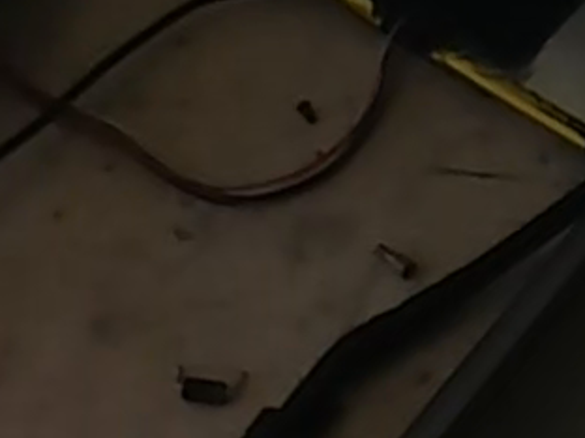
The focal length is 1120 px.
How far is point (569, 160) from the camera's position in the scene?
0.281m

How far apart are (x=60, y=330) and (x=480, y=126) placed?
11.6 centimetres

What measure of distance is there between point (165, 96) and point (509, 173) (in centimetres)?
9.3

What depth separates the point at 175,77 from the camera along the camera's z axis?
30.6 cm

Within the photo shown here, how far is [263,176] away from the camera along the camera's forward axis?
0.289 meters

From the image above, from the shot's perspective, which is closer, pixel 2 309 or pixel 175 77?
pixel 2 309

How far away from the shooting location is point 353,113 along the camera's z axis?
29.6cm

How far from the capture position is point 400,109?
295 millimetres

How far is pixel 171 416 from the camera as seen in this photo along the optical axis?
25.2cm

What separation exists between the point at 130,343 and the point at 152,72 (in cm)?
8.1

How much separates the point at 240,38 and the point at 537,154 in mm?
89

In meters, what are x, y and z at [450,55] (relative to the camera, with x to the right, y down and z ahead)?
(0.042, -0.043, 0.291)

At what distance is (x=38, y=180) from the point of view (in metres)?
0.291

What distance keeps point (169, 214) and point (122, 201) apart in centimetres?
1.3

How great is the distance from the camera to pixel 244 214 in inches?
11.17

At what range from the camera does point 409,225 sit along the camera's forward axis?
0.275 m

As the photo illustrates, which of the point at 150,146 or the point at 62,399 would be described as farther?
the point at 150,146

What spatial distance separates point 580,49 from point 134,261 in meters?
0.126

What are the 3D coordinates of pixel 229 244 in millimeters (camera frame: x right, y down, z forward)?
(-15, 6, 278)

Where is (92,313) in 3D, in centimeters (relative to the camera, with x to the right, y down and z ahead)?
(-4.6, 2.2, 27.0)
